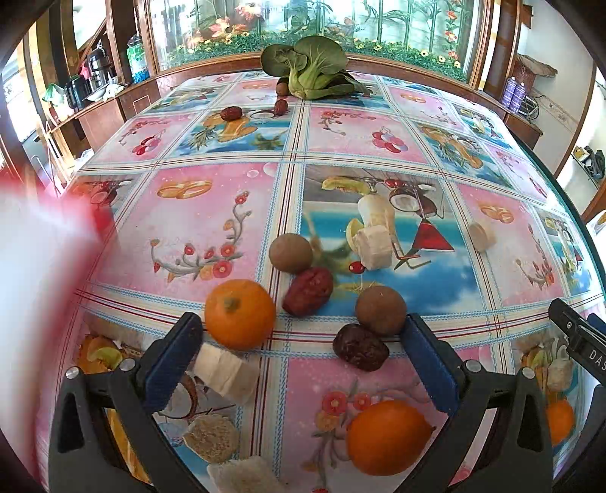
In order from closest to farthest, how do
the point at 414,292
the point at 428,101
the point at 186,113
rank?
the point at 414,292 < the point at 186,113 < the point at 428,101

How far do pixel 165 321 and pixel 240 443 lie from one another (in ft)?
0.244

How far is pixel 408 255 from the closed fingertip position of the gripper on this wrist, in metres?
0.074

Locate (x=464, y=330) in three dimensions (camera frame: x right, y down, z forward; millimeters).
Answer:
(95, 47, 105)

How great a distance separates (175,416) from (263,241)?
4.43 inches

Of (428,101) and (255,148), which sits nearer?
(255,148)

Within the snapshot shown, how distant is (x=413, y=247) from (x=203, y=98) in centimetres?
39.1

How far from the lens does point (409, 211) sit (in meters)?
0.157

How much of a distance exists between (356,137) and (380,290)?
18.1 centimetres

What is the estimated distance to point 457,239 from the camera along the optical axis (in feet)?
0.469

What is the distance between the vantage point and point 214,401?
0.284ft

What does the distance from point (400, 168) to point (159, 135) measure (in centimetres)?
28.8

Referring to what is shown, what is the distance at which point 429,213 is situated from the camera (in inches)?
6.17

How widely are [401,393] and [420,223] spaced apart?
0.114 metres

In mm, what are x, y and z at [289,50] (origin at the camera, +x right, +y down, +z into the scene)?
(-15, -281, 238)

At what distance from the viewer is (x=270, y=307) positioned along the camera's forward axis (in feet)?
0.322

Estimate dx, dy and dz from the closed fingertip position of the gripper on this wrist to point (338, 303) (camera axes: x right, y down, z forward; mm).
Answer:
(20, -7, -13)

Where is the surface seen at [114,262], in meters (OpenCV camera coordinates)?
(-0.134, 0.009, 0.128)

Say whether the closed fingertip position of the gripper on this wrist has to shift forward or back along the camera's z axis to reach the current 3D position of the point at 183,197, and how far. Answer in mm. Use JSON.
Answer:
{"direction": "forward", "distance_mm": 34}

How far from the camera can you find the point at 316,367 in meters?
0.098

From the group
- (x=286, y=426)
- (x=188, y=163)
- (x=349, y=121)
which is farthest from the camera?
(x=349, y=121)

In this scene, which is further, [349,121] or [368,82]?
[368,82]

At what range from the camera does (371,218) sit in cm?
15.2

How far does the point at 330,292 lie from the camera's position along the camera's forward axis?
0.358 ft

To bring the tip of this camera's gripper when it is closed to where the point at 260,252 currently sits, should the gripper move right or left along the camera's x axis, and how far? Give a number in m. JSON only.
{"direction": "left", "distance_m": 0.023}

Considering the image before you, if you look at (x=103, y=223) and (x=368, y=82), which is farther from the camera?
(x=368, y=82)

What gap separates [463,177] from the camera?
189 millimetres
